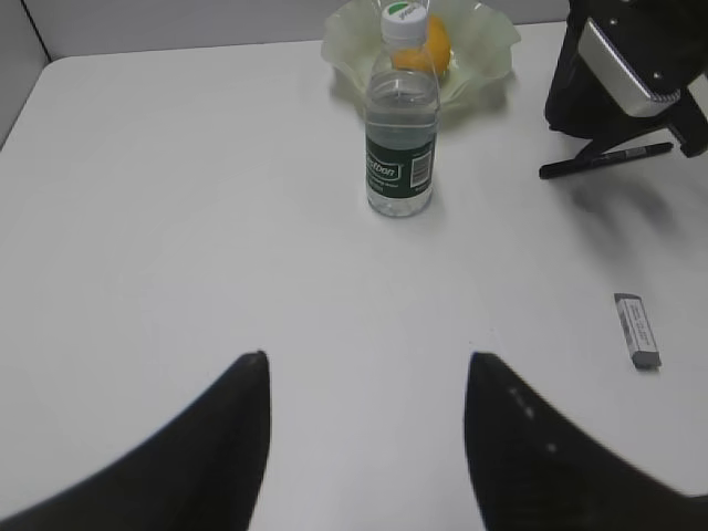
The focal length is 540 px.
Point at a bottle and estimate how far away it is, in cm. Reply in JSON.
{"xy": [404, 123], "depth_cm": 40.6}
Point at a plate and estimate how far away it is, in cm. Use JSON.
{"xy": [487, 50], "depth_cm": 59.7}
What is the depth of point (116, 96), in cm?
60.5
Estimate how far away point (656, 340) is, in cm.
39.2
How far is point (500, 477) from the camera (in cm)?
9.5
